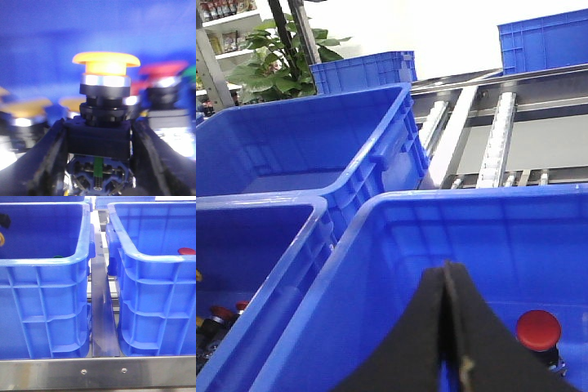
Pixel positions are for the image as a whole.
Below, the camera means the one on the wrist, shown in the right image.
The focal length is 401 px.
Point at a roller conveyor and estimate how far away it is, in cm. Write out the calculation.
Position in the image: (497, 138)
Edge pixels: (488, 138), (509, 143)
Size in the image = √((509 − 488)² + (143 − 138)²) = 22 px
Physical size ≈ 4.3 cm
Depth = focal length × physical size / size in the image = 401 × 4.3 / 22 = 78.4 cm
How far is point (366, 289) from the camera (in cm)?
39.2
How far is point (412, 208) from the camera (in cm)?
41.6
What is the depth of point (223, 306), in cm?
57.6
